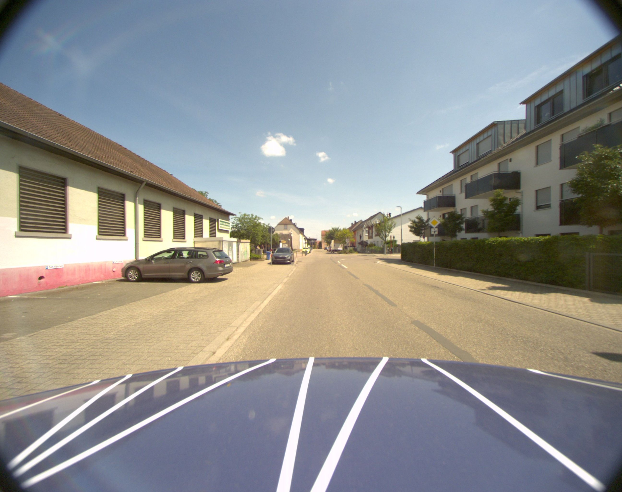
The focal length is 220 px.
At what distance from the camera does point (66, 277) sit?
26.1 feet

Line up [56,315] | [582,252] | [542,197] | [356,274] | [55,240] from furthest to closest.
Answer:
1. [542,197]
2. [356,274]
3. [55,240]
4. [582,252]
5. [56,315]

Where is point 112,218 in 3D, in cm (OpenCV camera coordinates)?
(-915, -136, 999)

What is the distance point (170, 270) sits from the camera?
351 inches

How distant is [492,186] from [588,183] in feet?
27.4

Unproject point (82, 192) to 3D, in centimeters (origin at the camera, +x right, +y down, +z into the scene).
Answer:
(-903, -219, 857)

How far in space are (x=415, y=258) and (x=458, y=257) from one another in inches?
228

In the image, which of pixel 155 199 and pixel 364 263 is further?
pixel 364 263

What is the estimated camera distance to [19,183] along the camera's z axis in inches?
268

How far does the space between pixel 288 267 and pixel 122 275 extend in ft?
34.4

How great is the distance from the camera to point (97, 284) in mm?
9095

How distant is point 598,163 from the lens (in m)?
7.31

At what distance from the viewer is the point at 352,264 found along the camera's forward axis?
1813cm

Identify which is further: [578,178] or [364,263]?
[364,263]

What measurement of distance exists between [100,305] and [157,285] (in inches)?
121

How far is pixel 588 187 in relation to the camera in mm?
7278

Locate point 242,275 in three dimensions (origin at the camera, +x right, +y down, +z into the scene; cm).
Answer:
(-400, 156, 1250)

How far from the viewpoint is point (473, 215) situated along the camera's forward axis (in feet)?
63.1

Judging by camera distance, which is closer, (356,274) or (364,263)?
(356,274)

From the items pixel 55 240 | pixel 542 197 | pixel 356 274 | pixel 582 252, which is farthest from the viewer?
pixel 542 197

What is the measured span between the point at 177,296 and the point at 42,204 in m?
5.55

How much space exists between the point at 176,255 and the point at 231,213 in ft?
45.0

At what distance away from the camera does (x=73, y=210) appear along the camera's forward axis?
8251 millimetres
